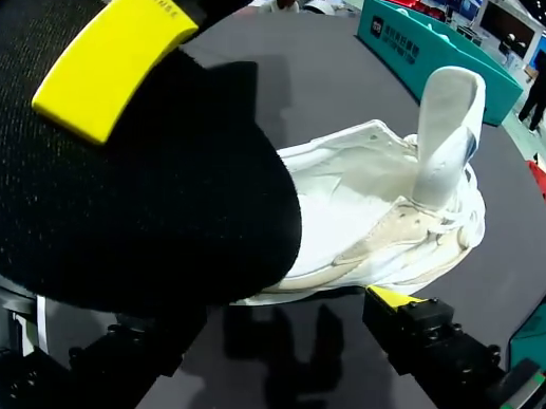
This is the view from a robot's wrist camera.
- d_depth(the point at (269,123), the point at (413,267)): 14.3 cm
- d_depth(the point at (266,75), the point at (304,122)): 6.1 cm
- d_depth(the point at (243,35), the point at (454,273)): 28.1 cm
